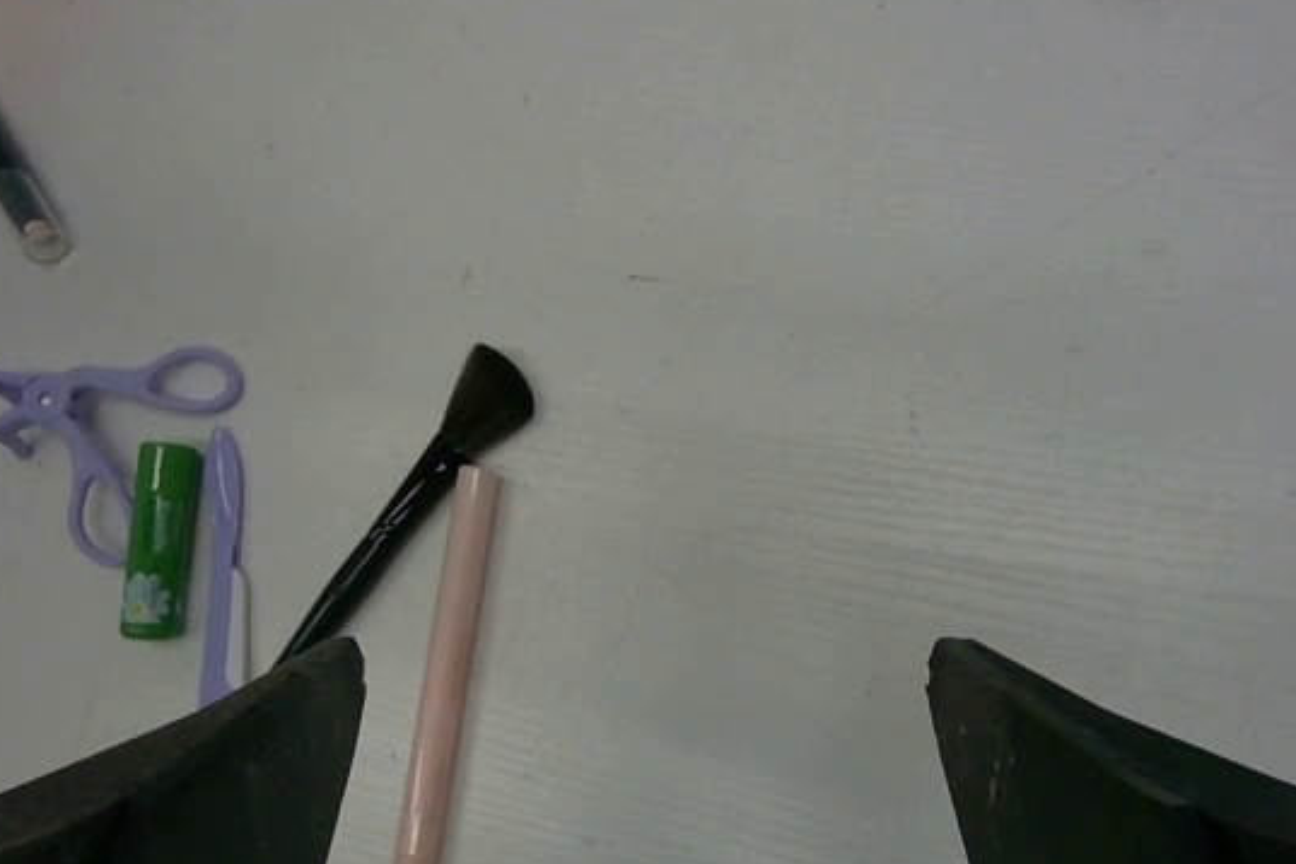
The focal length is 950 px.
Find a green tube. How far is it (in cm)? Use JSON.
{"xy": [160, 556], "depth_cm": 32.0}
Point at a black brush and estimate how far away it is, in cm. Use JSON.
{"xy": [491, 397], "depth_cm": 30.2}
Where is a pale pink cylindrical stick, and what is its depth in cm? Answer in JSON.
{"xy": [450, 662], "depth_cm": 29.3}
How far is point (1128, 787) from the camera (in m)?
0.087
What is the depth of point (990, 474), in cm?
26.8
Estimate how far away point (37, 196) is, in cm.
36.9
